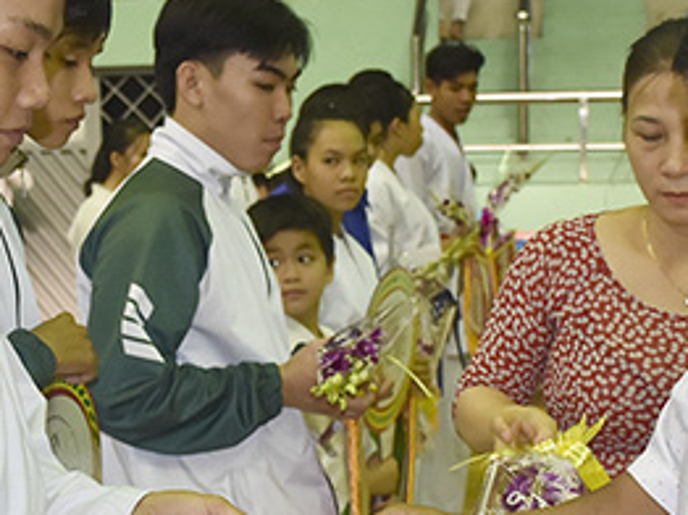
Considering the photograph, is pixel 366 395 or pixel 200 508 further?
pixel 366 395

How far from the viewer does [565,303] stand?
263 cm

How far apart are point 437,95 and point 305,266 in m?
3.20

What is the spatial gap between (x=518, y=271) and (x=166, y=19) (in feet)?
2.91

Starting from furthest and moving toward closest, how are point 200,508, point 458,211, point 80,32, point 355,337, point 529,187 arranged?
point 529,187 > point 458,211 > point 355,337 > point 80,32 > point 200,508

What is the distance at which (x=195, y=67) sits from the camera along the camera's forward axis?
3.03 meters

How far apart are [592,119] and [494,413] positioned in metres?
7.40

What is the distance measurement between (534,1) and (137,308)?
31.9ft

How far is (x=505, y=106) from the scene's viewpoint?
10.0m

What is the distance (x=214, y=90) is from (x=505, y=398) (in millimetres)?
838

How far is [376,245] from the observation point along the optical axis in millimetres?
5812

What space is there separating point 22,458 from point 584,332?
1231 mm

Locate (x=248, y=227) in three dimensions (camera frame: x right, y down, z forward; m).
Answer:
(-0.19, -0.06, 3.03)

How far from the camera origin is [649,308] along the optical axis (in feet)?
8.46

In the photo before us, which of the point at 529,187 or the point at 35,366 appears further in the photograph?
the point at 529,187

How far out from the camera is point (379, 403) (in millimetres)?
3162

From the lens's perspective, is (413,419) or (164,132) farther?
(413,419)

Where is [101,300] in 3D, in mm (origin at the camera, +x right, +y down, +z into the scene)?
(-425, 76, 2727)

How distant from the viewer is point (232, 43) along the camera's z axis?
3.00 meters

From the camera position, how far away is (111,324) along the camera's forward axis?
8.82 ft

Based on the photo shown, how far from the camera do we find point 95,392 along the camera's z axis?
2.72m

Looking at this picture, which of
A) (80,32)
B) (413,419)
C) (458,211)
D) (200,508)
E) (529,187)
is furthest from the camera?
(529,187)

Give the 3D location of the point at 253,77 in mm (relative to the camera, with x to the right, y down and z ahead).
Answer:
(-174, -346, 3008)
